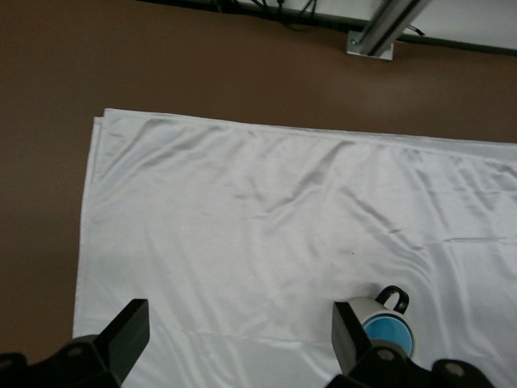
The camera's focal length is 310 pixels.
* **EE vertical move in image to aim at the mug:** Down.
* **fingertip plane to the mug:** 25.8 centimetres.
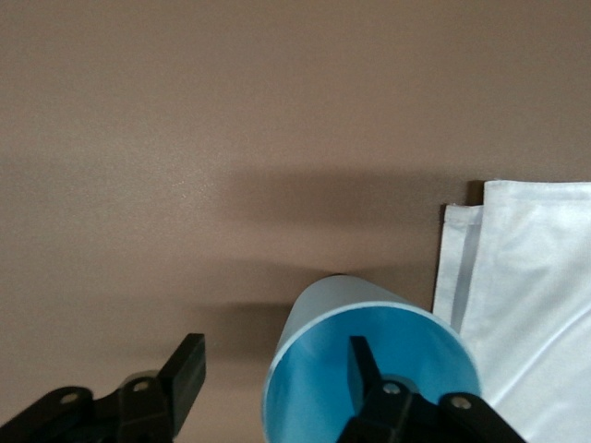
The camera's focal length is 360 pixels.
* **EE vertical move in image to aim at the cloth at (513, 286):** Up.
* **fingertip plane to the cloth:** 3.8 centimetres.
